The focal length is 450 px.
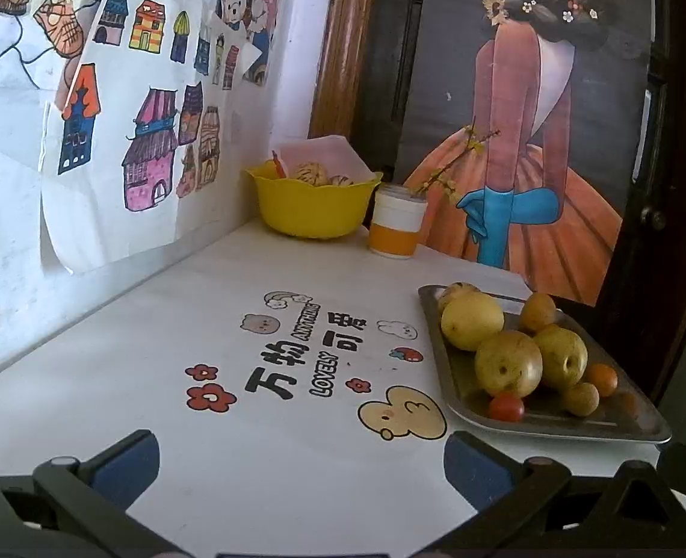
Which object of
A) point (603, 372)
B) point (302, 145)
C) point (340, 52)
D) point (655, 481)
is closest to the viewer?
point (655, 481)

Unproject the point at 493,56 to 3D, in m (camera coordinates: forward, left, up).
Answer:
(0.906, -0.357, 0.521)

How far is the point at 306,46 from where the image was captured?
750 millimetres

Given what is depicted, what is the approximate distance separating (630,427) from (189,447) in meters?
0.331

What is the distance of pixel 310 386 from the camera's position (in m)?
0.296

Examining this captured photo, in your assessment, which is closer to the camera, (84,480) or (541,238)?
(84,480)

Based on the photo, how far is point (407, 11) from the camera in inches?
35.36

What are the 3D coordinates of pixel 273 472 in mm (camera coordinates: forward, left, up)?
(208, 34, -97)

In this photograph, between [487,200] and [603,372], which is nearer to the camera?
[603,372]

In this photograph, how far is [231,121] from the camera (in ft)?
1.903

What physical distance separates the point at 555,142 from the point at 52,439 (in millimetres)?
1091

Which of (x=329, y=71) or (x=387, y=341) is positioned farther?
(x=329, y=71)

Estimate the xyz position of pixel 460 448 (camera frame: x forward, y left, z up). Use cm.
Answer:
(12.5, -3.6, -5.0)

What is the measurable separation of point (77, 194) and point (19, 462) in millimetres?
198

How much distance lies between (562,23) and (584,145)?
0.309m

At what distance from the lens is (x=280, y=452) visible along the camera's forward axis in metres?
0.224

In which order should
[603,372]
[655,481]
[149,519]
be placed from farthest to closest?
[603,372] > [149,519] > [655,481]

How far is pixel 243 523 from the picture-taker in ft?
0.561

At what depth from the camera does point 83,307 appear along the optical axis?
0.318 metres

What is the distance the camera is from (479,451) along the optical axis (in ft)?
0.375

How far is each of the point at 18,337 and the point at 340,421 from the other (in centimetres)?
22.3

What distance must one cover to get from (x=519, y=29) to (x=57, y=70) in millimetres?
1000

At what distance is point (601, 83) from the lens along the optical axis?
34.97 inches
